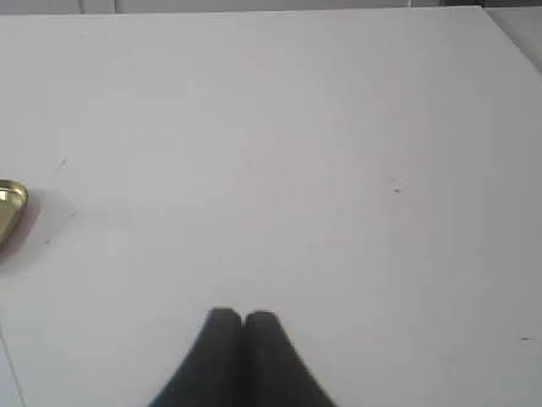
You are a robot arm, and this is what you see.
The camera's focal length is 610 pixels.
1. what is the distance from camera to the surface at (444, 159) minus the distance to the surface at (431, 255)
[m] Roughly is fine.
0.08
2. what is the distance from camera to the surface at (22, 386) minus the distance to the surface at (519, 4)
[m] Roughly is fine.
-0.49
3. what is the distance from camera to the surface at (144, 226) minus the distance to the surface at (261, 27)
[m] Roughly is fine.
-0.26
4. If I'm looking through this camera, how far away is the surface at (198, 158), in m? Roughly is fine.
0.46
